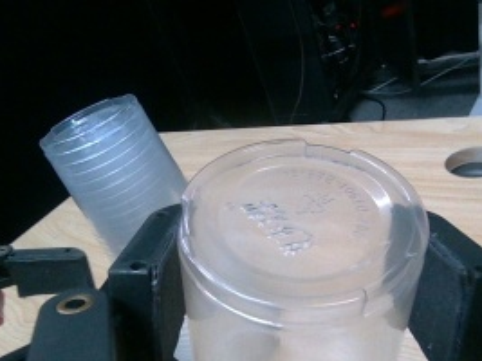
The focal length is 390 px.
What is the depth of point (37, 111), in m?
1.097
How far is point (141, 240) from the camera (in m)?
0.081
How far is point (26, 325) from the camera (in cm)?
38.6
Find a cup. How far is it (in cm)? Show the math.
Location: (304, 230)
Edge pixels: (185, 286), (416, 286)
Size in pixels = 416 - 185 = 231 px
Real size ~ 4.6 cm
Distance from the camera = focal length * real size / size in pixels = 390 * 4.6 / 231 = 7.8 cm
